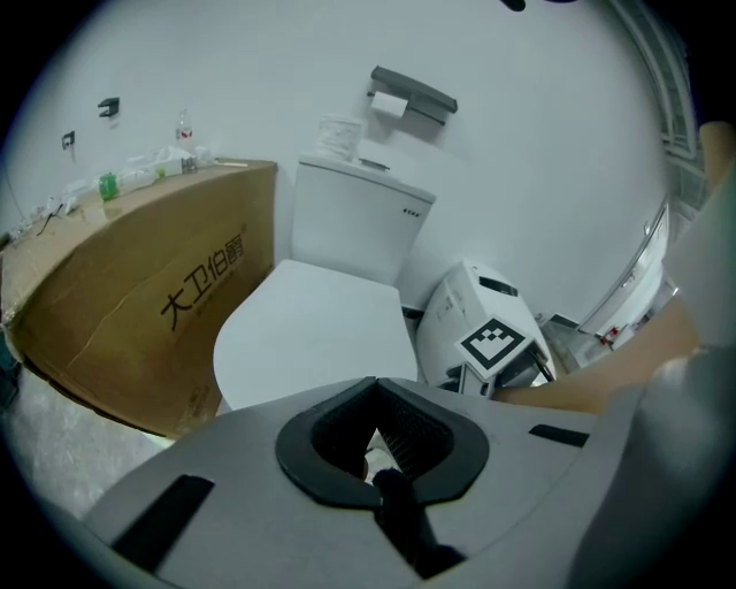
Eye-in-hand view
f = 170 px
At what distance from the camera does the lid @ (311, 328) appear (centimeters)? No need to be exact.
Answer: 36 cm.
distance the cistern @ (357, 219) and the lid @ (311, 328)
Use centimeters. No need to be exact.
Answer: About 30 cm.
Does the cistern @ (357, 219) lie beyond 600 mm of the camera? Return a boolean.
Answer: false
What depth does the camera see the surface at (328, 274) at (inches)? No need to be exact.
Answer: About 19 in from the camera.
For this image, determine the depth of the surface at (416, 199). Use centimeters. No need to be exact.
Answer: I'd estimate 40 cm.
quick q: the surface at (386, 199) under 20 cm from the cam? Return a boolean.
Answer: false
